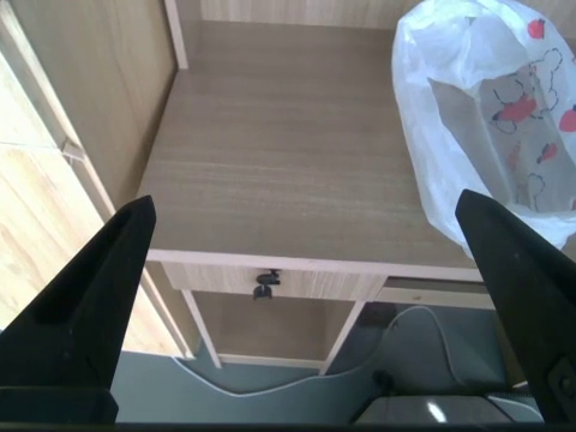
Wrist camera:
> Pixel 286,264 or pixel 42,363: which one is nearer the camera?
pixel 42,363
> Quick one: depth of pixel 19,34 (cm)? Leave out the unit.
27.2
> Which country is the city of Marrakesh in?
Marrakesh is in Morocco.
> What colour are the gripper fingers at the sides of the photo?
Black
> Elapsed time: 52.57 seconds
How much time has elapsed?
52.57 seconds
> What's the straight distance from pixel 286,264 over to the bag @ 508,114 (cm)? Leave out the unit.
36.9
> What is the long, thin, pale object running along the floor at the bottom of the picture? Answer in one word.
Cable
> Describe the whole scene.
A gripper is held over a wooden desk with a mostly bare top. A white plastic lining with red and black printed designs is open on the right side, and there is a drawer front with a small dark fitting below the desktop. A pale cable runs along the grey-green floor underneath.
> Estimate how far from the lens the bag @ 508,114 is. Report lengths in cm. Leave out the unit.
54.0
